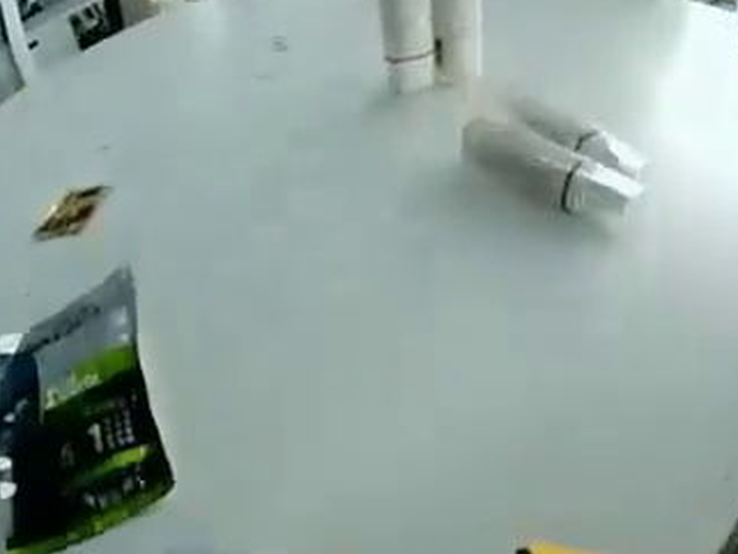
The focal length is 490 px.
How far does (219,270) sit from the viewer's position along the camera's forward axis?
280 millimetres

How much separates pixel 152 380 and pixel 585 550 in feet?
0.71

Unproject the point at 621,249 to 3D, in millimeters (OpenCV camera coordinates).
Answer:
(144, -19, 253)

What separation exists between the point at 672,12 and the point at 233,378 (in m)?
0.84

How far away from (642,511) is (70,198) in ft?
1.53

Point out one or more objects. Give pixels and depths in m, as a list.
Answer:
- small brown packet (77,210): 0.360 m
- green leaflet (83,426): 0.213 m
- white table (306,311): 0.249 m

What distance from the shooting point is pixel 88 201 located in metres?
0.37

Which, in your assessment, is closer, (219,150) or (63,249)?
(63,249)

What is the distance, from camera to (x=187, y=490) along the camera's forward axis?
18.9cm

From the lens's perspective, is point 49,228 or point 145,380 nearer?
point 145,380

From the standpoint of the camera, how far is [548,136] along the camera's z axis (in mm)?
305

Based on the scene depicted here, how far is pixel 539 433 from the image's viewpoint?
0.19 m

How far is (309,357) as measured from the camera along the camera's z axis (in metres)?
0.23

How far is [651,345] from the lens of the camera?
0.681ft

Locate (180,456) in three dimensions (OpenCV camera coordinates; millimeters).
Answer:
(-88, 79, 201)

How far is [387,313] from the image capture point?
0.24 metres

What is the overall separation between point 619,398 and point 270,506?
0.16 meters

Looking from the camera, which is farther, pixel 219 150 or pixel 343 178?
pixel 219 150
